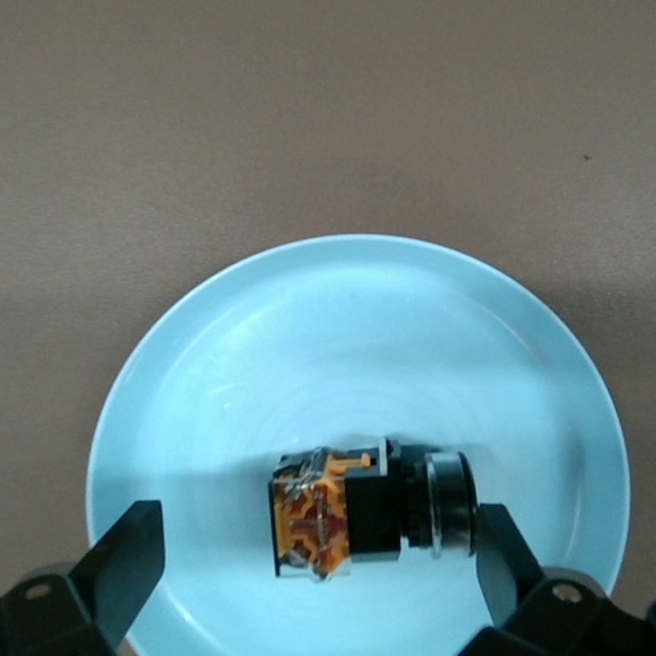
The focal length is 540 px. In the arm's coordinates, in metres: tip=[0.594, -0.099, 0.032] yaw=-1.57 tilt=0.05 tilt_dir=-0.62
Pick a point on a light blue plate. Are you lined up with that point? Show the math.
Light blue plate: at (332, 340)
Going straight down, the gripper lands at: (320, 524)
Offset right in the image ≈ 0.005 m
Offset up in the image ≈ 0.058 m
Image right, in the arm's axes = (cos(yaw), sin(yaw)) = (cos(-1.57), sin(-1.57)) = (0.001, -1.000)
Image up, in the arm's axes = (-sin(yaw), cos(yaw)) = (1.000, 0.001)
Move = offset right × image right + offset up × image up = 0.005 × (0.001, -1.000) + 0.058 × (1.000, 0.001) = (0.058, -0.005) m
Goal = tip + move = (0.594, -0.099) + (0.058, -0.005) = (0.652, -0.104) m
Length of the move = √(0.058² + (-0.005)²) = 0.058 m
Lined up (within 0.02 m)? 0.058 ≥ 0.02, so no
